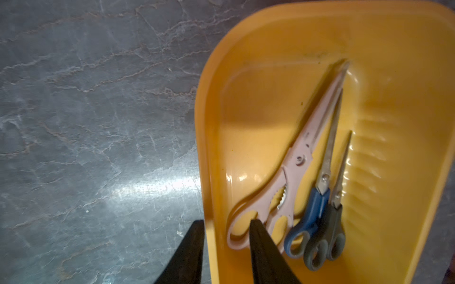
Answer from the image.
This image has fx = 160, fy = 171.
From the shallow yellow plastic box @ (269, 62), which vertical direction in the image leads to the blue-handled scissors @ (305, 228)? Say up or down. down
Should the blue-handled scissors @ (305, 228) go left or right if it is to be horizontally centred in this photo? left
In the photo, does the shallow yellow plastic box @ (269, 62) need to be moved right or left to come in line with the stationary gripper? left
